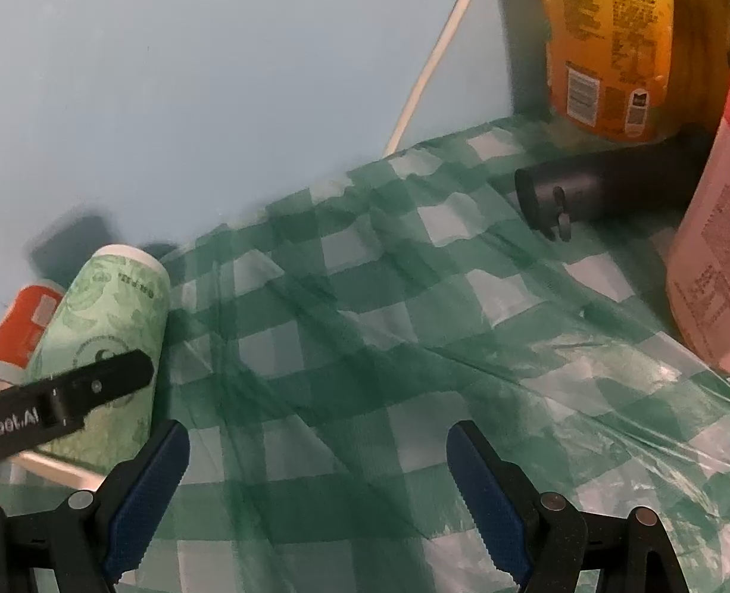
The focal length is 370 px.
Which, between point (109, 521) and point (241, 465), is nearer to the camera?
point (109, 521)

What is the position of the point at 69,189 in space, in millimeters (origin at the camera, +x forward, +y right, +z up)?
(182, -197, 80)

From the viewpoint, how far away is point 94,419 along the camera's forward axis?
0.120m

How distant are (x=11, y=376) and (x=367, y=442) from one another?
21.2cm

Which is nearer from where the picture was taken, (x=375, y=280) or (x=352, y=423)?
(x=352, y=423)

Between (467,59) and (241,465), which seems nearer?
(241,465)

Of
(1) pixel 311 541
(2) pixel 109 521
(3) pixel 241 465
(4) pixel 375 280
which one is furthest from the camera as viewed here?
(4) pixel 375 280

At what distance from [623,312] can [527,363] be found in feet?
0.189

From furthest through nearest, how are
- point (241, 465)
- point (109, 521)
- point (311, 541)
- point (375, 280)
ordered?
point (375, 280) → point (241, 465) → point (311, 541) → point (109, 521)

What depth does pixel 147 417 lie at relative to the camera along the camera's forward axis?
152mm

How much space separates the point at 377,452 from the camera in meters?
0.142

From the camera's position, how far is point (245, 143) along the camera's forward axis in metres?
0.210

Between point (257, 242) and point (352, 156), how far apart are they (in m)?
0.087

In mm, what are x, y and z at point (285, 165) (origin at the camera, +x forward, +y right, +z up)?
(232, -51, 89)

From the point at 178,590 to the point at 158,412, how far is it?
103 mm

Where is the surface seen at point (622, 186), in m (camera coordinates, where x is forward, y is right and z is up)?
(0.155, 0.140, 0.061)

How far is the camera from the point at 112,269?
0.172 m

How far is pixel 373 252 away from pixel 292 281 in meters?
0.048

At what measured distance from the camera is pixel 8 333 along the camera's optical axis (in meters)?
0.159

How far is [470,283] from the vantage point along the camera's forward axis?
0.557ft

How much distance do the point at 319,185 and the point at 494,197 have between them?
0.116 m

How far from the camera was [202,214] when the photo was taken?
0.240 meters

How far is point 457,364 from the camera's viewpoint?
15.2 centimetres
